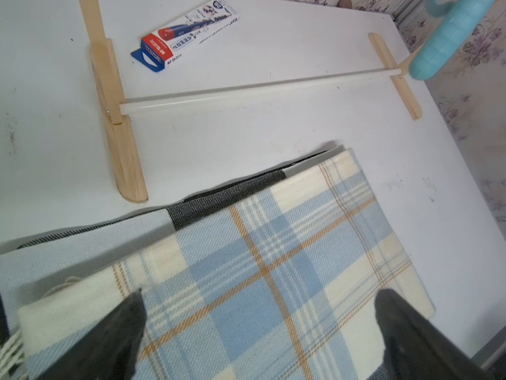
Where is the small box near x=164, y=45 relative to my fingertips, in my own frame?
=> left 5.9 inches, up 2.3 inches and forward 13.7 inches
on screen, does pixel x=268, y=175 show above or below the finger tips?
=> above
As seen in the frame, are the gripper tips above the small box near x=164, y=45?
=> no
